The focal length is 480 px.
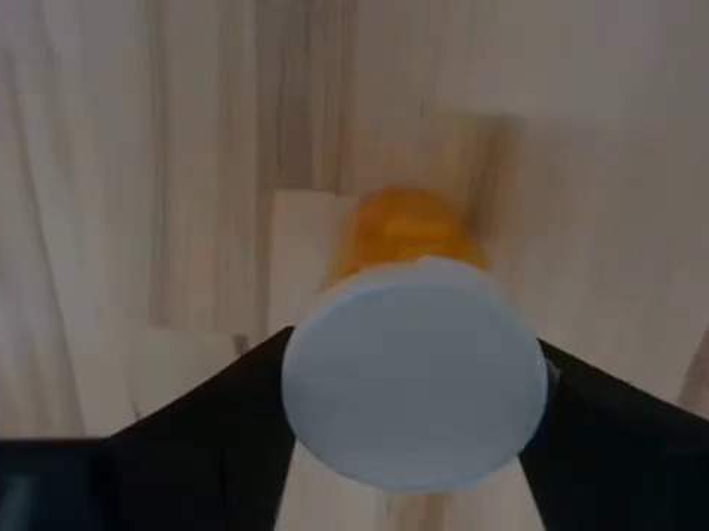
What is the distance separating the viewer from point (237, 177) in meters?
0.136

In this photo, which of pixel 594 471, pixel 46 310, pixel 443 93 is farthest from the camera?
pixel 46 310

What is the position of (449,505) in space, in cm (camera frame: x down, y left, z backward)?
(9.3, -3.7, -18.4)

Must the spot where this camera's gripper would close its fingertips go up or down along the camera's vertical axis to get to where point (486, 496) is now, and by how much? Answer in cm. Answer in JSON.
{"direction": "down", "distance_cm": 6.8}

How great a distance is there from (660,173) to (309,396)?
0.368 feet

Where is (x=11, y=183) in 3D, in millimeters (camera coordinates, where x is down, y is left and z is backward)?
(-24, 101, -141)

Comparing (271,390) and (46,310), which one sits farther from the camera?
(46,310)

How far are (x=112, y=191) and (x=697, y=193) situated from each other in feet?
0.540

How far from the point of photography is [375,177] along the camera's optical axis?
133 millimetres

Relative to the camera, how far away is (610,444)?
0.216 ft

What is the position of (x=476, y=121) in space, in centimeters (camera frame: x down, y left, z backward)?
(-3.8, -3.2, -12.5)

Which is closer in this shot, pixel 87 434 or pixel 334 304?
pixel 334 304

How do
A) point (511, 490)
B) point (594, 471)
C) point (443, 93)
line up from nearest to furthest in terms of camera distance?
1. point (594, 471)
2. point (443, 93)
3. point (511, 490)

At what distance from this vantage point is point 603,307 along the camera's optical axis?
0.473ft

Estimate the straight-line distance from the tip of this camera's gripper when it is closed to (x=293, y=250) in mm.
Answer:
52

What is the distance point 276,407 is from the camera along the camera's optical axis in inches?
3.16

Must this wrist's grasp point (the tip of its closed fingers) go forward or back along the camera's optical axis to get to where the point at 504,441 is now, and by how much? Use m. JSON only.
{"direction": "back", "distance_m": 0.029}

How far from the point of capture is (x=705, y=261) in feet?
0.447

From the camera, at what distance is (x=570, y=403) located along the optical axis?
0.075 m

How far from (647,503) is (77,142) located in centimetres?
15.2

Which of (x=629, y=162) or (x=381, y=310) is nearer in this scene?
(x=381, y=310)

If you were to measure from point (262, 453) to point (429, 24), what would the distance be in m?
0.103

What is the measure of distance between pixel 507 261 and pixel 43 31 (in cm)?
13.9

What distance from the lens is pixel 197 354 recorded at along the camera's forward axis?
162mm

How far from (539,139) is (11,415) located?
8.12 inches

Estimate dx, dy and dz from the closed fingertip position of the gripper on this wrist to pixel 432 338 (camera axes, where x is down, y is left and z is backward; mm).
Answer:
(-9, 0, 34)

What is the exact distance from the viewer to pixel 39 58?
126 millimetres
